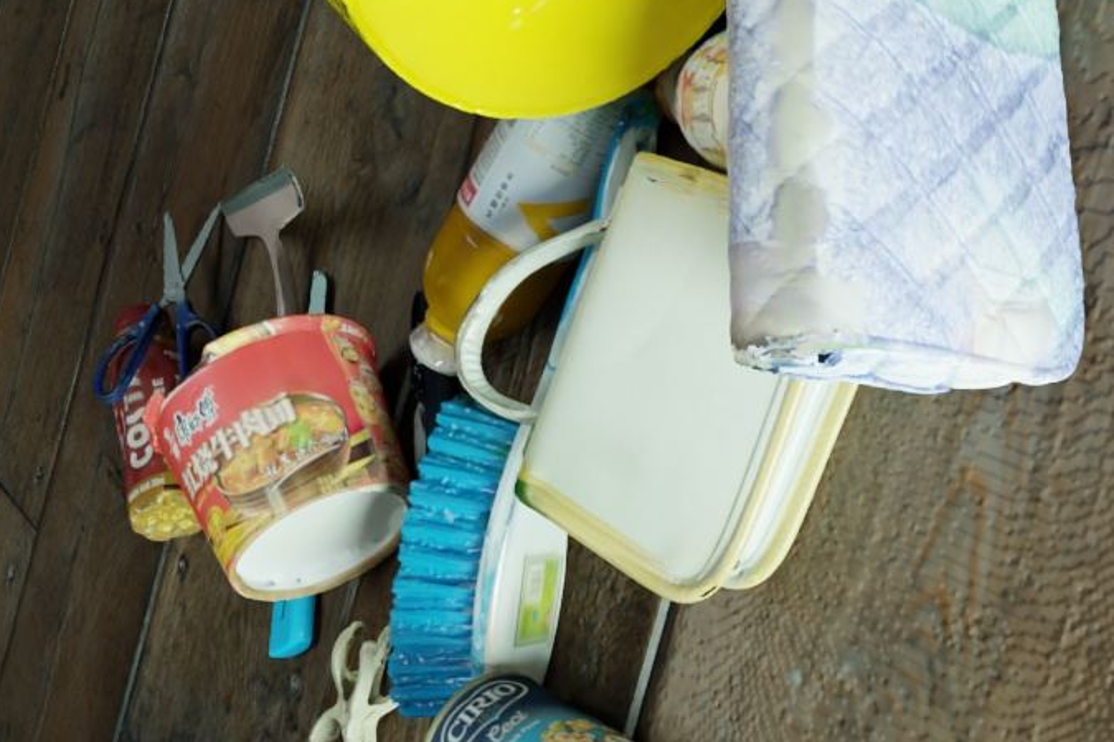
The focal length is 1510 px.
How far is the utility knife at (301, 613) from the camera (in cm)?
93.2
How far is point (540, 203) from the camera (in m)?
0.717
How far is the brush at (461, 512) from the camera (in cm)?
72.0
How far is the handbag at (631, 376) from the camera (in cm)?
64.2
